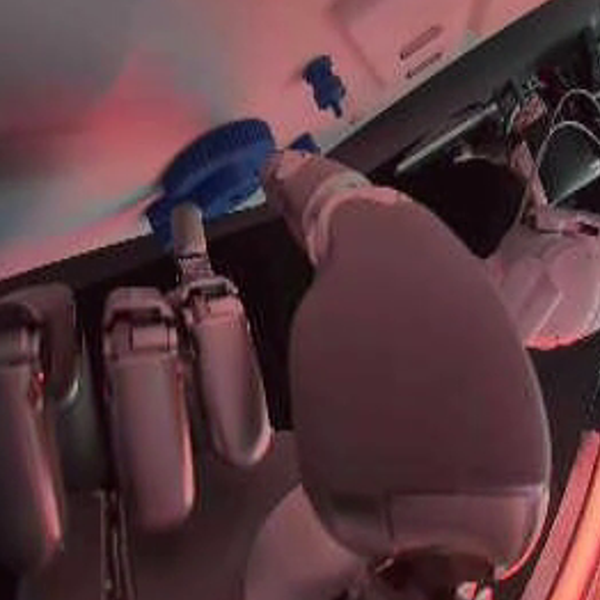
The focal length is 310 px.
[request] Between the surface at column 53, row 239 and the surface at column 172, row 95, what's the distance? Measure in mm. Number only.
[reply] 89
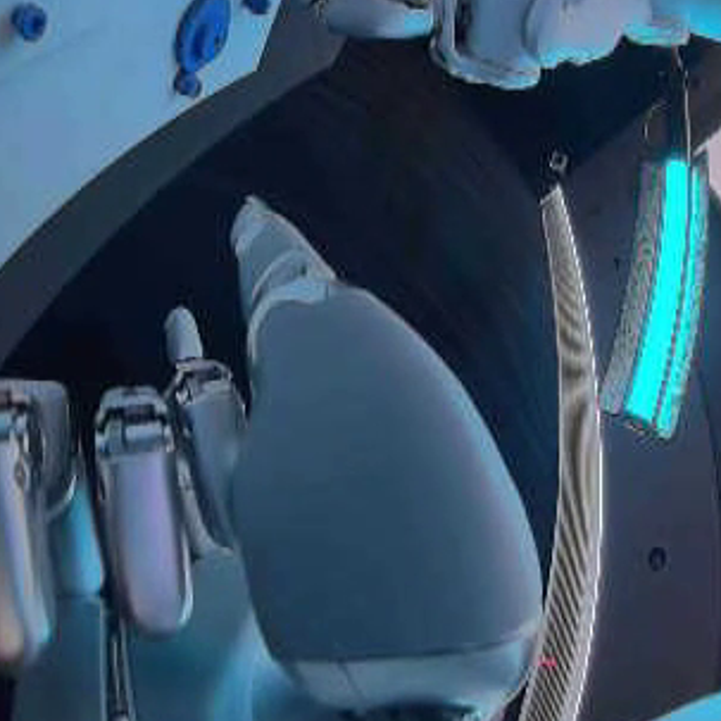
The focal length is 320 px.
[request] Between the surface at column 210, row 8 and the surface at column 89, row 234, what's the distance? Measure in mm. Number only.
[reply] 201
